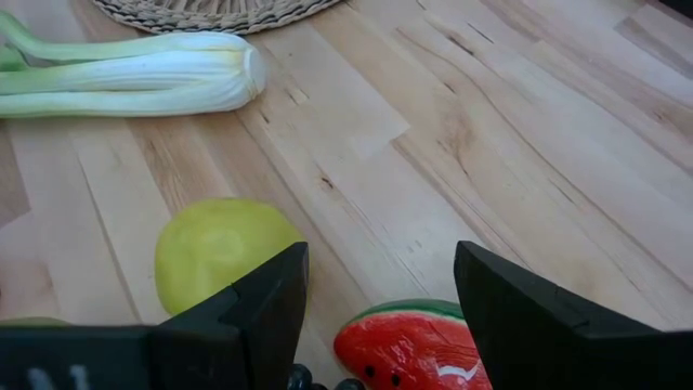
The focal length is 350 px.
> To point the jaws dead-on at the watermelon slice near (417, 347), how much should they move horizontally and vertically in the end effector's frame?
2.1 centimeters to the right, then 7.2 centimeters down
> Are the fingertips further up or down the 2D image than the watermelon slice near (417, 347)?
up
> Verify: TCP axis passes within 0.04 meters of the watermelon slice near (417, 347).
no
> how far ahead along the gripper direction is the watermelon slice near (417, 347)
3.7 centimeters
